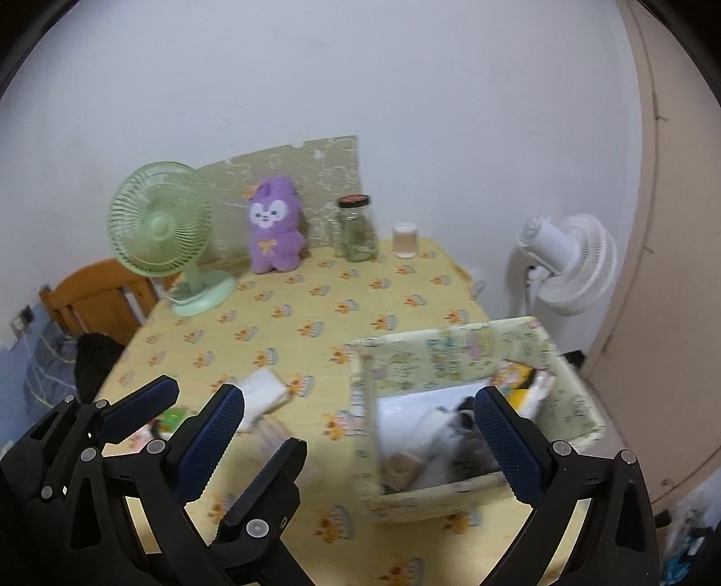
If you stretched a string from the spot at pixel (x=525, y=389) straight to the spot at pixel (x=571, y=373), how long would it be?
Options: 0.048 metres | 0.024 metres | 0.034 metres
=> 0.048 metres
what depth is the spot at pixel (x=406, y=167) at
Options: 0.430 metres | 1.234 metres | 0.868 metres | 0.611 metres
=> 0.611 metres
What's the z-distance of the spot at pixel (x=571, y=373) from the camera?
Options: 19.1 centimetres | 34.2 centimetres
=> 19.1 centimetres
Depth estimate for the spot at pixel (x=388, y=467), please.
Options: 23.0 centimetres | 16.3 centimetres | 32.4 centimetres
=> 23.0 centimetres
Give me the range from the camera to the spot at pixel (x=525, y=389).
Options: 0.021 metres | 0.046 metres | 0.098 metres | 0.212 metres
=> 0.212 metres
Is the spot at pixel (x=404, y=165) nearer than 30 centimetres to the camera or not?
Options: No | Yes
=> No
